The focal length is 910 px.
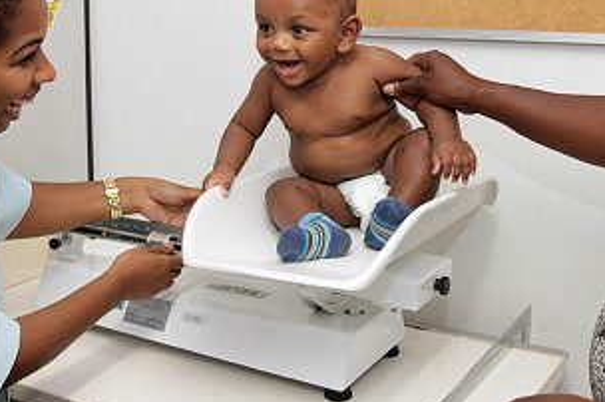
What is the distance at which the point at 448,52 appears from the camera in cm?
163

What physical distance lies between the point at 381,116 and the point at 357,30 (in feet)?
0.48

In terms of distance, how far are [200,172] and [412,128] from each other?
0.65 meters

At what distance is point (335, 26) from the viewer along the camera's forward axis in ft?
4.67

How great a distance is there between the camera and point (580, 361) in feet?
5.36

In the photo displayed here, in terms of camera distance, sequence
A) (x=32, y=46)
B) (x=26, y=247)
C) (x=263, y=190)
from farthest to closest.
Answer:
(x=26, y=247) > (x=263, y=190) > (x=32, y=46)

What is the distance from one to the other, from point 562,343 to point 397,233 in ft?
2.21

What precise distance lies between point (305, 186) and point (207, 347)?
0.29 m

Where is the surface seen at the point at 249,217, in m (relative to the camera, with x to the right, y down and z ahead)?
(-0.08, 0.03, 1.41)

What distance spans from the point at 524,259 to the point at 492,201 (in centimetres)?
13

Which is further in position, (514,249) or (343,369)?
(514,249)

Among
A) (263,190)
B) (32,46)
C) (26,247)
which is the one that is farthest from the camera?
(26,247)

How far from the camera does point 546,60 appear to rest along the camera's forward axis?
154cm

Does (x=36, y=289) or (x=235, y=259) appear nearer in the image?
(x=235, y=259)

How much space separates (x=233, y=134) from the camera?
1540 mm

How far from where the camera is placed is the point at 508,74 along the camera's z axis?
1.58 m

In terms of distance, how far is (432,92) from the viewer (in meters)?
1.41

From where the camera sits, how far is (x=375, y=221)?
1.27 metres

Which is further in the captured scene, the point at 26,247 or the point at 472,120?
the point at 26,247

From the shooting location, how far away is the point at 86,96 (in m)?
2.10

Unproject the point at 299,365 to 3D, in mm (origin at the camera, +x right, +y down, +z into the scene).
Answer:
(-4, 235, 1323)

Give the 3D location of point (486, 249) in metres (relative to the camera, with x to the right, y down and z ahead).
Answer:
(0.34, 0.09, 1.68)

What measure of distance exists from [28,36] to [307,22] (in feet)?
1.42
